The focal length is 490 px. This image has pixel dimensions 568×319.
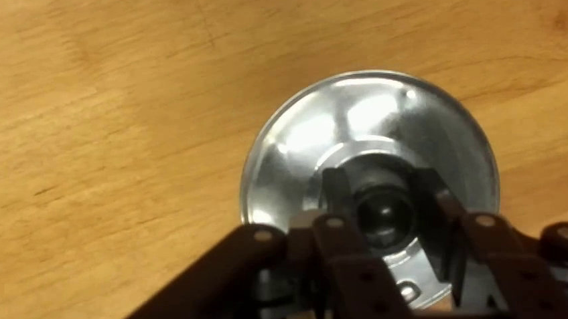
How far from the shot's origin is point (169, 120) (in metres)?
0.251

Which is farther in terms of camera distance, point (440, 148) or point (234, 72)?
point (234, 72)

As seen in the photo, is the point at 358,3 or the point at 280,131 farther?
the point at 358,3

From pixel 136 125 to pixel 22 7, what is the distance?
2.95 inches

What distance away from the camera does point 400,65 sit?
0.835 feet

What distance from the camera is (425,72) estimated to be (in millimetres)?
257

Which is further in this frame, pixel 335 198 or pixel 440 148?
pixel 440 148

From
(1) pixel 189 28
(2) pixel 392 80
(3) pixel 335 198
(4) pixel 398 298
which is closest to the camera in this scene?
(4) pixel 398 298

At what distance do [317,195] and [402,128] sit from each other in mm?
38

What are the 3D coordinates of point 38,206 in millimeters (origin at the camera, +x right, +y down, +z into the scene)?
(-124, 24, 254)

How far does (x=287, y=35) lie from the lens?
247 mm

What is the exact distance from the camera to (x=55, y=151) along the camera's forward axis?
0.818ft

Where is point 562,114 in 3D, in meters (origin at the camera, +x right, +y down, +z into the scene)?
(0.154, -0.025, 0.267)

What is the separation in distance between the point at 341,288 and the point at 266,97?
17.0 cm

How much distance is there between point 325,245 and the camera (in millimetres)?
117

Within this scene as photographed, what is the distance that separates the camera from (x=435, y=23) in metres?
0.251

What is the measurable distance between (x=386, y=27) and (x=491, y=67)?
0.203ft

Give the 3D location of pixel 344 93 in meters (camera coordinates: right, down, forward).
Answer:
(0.021, -0.023, 0.170)

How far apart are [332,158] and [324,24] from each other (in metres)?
0.101

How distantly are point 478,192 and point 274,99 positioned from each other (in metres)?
0.116

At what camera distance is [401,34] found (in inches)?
9.88

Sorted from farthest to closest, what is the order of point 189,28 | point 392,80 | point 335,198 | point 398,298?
1. point 189,28
2. point 392,80
3. point 335,198
4. point 398,298

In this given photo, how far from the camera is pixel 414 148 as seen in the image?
17.3 cm
